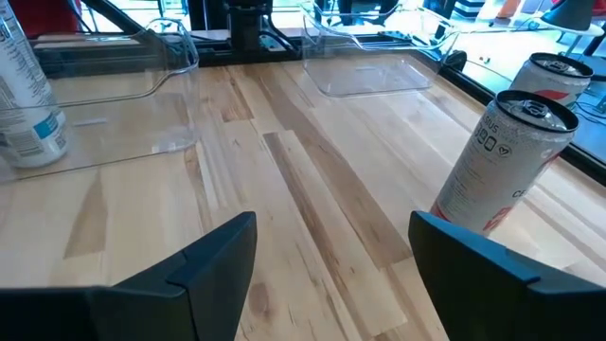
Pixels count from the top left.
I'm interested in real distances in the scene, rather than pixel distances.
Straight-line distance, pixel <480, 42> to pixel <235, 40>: 3823 millimetres.
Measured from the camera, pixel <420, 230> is 97 millimetres away.
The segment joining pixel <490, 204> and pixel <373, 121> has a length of 257 millimetres.
